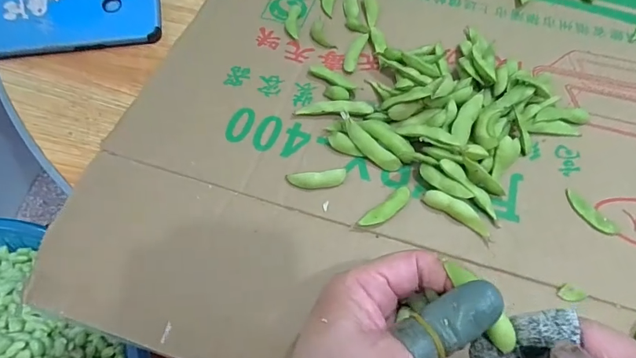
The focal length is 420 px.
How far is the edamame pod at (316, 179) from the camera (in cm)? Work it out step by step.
Edge pixels: (286, 180), (346, 173)
True span ≈ 4.5 cm
Apparent span = √((346 - 286)² + (180 - 173)²) = 60 px
Distance from the camera = focal length · true span / apparent span = 420 · 4.5 / 60 = 31.5 cm
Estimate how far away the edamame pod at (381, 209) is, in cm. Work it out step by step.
Edge pixels: (360, 226), (409, 189)
True span ≈ 4.4 cm
Apparent span = √((409 - 360)² + (226 - 189)²) = 61 px
Distance from the camera = focal length · true span / apparent span = 420 · 4.4 / 61 = 30.3 cm
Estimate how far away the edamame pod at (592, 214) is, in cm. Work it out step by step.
Edge pixels: (565, 191), (618, 234)
True span ≈ 4.8 cm
Apparent span = √((618 - 565)² + (234 - 191)²) = 68 px
Distance from the camera = focal length · true span / apparent span = 420 · 4.8 / 68 = 29.6 cm
